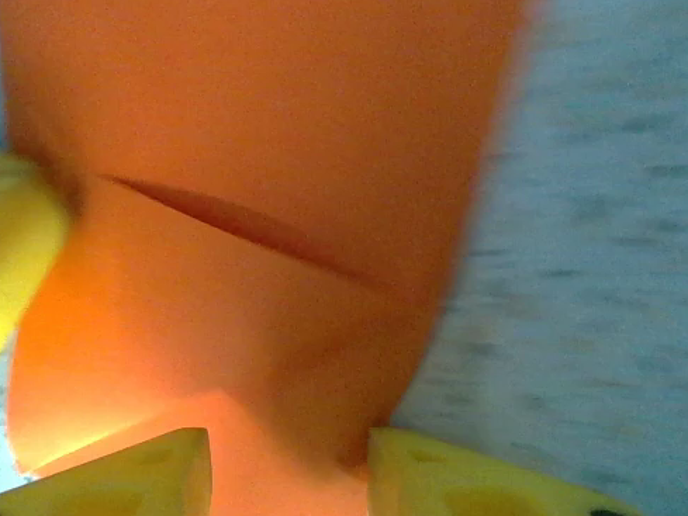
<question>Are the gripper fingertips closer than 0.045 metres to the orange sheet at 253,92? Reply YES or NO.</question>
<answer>NO.</answer>
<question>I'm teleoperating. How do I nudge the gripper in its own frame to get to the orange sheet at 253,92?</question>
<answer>0.005 metres left, 0.056 metres up, 0.021 metres forward.</answer>
